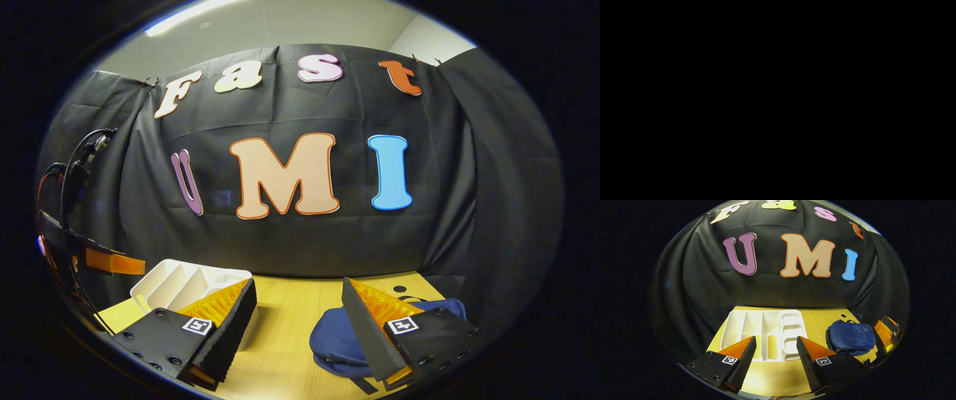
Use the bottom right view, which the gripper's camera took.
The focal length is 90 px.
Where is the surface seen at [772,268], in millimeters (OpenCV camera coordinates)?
(-32, -225, 484)

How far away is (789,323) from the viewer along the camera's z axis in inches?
14.93

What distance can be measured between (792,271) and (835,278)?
33.4 centimetres

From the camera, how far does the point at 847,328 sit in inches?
16.87

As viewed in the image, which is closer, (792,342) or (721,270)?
(792,342)

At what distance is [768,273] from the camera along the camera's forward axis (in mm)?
512

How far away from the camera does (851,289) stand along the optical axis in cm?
57.5

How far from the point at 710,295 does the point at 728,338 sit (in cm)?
45.9

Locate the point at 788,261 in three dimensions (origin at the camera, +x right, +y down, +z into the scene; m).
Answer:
(0.055, -0.262, 0.449)

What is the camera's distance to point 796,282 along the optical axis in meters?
0.553

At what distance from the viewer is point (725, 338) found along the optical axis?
28.6cm

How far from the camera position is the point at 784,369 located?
11.74 inches

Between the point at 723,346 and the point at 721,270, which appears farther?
the point at 721,270

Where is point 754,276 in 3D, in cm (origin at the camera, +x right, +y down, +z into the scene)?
(-15.2, -18.4, 52.6)

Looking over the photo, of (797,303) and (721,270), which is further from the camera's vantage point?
(797,303)

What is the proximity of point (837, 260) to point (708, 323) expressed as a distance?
1.189 metres

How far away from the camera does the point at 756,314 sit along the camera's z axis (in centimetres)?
43.7

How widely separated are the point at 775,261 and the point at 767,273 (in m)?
0.100

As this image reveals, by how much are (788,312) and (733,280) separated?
0.441 meters

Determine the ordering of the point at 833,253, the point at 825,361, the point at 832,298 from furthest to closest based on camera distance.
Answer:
the point at 832,298, the point at 833,253, the point at 825,361

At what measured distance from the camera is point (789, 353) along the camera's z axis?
10.53 inches

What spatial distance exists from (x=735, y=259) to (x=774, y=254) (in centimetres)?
23.6

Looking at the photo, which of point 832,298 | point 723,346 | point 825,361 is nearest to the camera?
point 825,361
